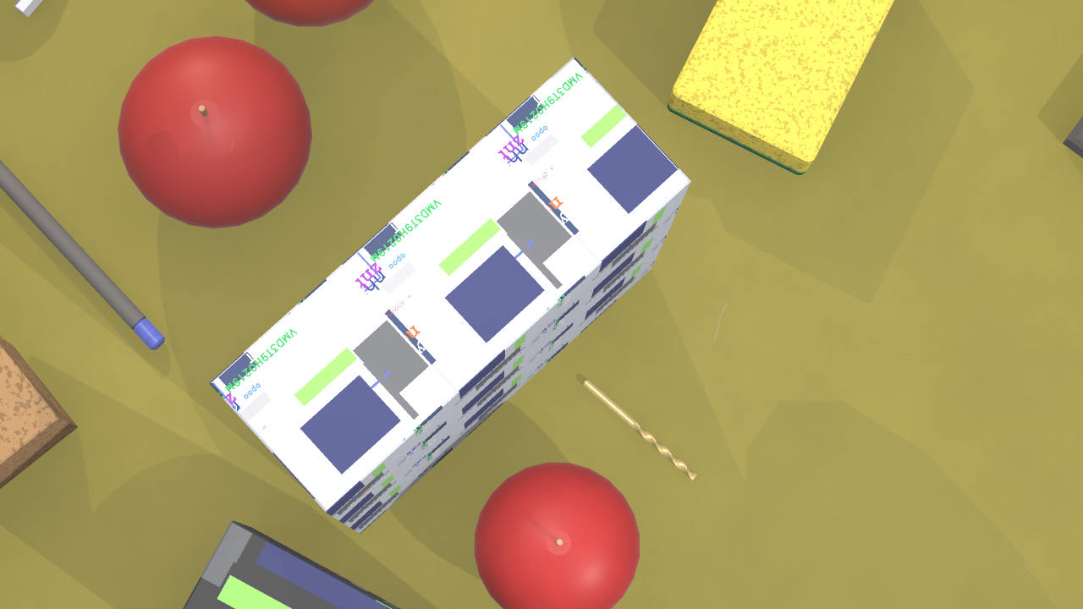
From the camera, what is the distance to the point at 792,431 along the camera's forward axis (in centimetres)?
102.8

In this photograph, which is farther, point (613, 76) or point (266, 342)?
point (613, 76)

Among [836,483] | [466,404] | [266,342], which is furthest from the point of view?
[836,483]

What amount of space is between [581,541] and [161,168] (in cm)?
23.1

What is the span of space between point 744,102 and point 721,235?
63 millimetres

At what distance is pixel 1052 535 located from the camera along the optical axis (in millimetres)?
1024

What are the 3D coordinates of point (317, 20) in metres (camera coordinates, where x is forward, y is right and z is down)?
(1.006, -0.096, -0.121)

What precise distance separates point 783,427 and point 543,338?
6.56 inches

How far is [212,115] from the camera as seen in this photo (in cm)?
96.5

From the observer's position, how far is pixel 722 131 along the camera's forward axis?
1032mm

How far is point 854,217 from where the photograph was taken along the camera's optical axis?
1.041 m

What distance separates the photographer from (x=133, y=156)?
97.9 centimetres

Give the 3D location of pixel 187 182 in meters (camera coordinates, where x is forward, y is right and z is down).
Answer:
(0.970, -0.146, -0.050)

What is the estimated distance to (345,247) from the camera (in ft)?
3.395

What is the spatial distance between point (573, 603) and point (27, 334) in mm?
269

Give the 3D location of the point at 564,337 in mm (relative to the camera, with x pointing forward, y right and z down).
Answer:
(984, 10, 14)

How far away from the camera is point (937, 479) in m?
1.027

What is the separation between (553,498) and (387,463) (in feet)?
0.465

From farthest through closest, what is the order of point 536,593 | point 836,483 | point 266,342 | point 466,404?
point 836,483 > point 536,593 > point 466,404 > point 266,342

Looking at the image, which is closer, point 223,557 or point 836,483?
point 223,557

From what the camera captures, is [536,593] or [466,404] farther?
[536,593]

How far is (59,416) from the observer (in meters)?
0.984

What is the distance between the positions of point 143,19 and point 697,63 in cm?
24.8
